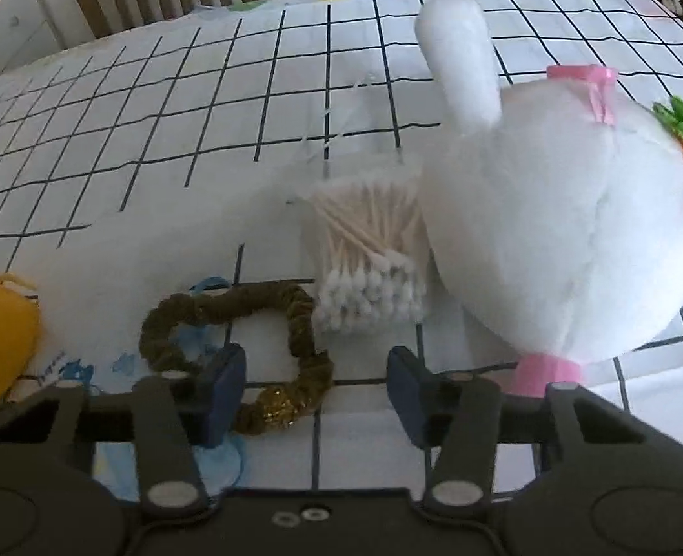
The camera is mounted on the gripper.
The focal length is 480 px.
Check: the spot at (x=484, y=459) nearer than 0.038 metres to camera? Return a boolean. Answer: false
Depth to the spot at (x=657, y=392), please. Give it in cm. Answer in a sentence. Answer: The spot at (x=657, y=392) appears at a camera distance of 15.2 centimetres.
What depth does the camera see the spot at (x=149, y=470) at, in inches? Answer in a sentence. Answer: The spot at (x=149, y=470) has a depth from the camera of 2.4 inches.
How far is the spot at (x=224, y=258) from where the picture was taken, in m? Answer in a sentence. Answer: The distance between the lens and the spot at (x=224, y=258) is 0.220 metres.
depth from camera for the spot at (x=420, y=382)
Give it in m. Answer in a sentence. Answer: The spot at (x=420, y=382) sits 0.101 metres from the camera.
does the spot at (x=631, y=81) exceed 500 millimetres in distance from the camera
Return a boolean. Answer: false
